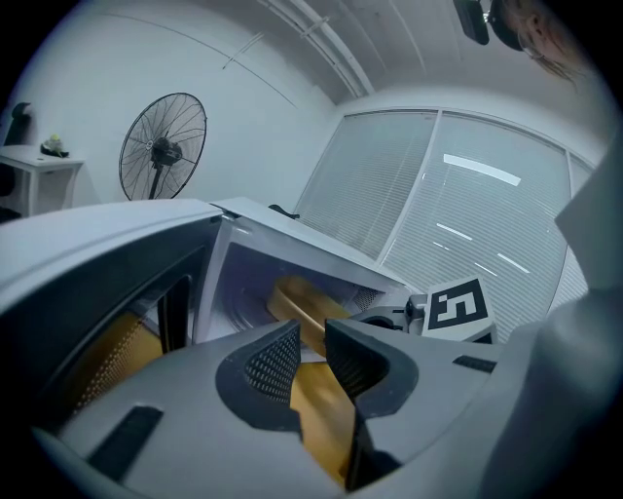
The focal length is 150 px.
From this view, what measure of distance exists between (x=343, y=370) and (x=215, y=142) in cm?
162.1

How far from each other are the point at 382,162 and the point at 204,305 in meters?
1.354

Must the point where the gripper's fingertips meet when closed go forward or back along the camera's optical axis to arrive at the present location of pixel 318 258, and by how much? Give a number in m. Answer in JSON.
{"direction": "forward", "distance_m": 0.068}

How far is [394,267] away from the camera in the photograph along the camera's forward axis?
845 mm

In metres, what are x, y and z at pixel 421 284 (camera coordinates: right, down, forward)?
(0.630, 0.207, 0.723)

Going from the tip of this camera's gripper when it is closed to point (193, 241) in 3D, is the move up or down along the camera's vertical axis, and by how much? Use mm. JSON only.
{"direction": "up", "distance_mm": 58}

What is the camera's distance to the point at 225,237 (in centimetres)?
13.0

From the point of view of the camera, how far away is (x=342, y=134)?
137.3 centimetres

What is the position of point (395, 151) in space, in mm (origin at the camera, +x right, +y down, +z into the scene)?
(667, -772, 953)

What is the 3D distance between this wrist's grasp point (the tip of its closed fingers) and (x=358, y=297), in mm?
225

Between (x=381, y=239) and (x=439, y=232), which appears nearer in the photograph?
(x=439, y=232)

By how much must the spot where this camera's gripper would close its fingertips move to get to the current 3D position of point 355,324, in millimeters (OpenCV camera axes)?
(21, -3, -21)

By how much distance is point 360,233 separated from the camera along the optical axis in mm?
1049

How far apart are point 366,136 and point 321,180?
0.623 metres

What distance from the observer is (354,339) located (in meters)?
0.065

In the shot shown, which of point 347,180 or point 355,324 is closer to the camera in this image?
point 355,324

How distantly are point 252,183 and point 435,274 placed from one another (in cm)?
163.0

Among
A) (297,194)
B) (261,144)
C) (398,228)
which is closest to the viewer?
(398,228)

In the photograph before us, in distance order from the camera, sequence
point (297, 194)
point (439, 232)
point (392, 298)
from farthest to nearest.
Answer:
point (297, 194) → point (439, 232) → point (392, 298)

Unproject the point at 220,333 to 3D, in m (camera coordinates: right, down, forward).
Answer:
(-0.152, 0.142, 0.201)

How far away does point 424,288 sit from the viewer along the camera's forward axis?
2.307 ft

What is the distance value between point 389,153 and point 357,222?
0.644m

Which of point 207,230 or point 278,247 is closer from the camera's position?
point 207,230

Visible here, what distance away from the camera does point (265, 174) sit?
4.416ft

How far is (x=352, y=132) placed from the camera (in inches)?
50.42

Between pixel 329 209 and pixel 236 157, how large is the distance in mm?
1001

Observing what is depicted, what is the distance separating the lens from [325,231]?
4.174ft
